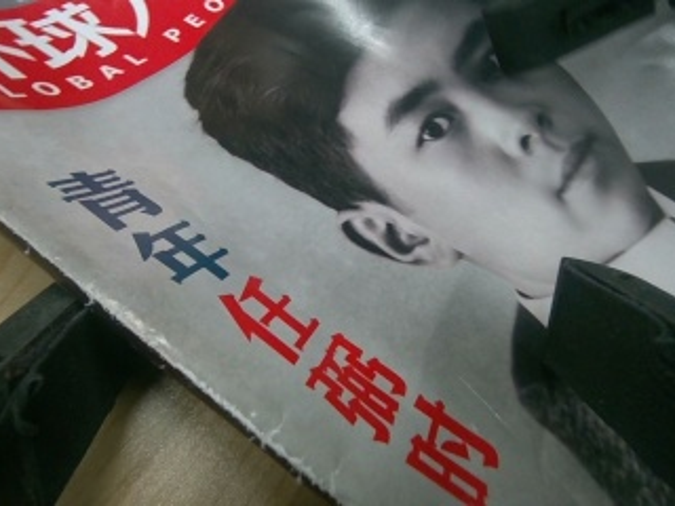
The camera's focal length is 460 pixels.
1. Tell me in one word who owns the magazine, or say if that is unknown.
Unknown
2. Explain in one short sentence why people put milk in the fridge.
People keep milk in the fridge so it stays fresh for longer.
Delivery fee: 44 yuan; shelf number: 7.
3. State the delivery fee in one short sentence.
The delivery fee is 44 yuan.
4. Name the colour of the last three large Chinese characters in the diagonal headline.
Bright red
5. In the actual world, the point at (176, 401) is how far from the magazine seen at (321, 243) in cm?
4.5
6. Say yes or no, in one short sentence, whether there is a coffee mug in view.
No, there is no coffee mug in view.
